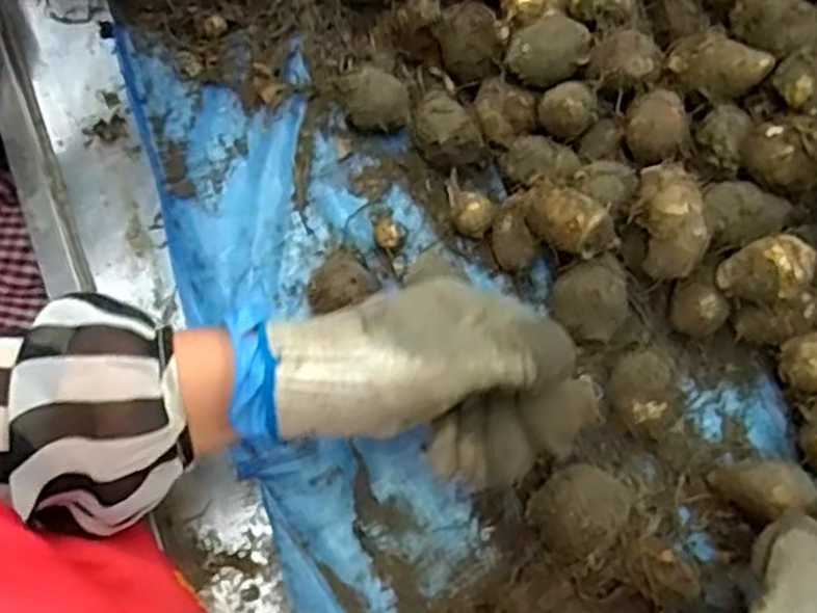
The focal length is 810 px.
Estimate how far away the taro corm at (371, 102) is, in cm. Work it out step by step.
Edge pixels: (343, 99), (409, 99)
Real size: about 4.3 cm
Size in pixels = 409 - 343 = 66 px
Distance from the camera = focal length * real size / size in pixels = 810 * 4.3 / 66 = 52.8 cm
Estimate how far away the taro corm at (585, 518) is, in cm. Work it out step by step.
Edge pixels: (548, 548), (617, 479)
Real size: about 5.2 cm
Size in pixels = sqrt((617 - 548)^2 + (548 - 479)^2) = 98 px
Distance from the camera = focal length * real size / size in pixels = 810 * 5.2 / 98 = 43.0 cm
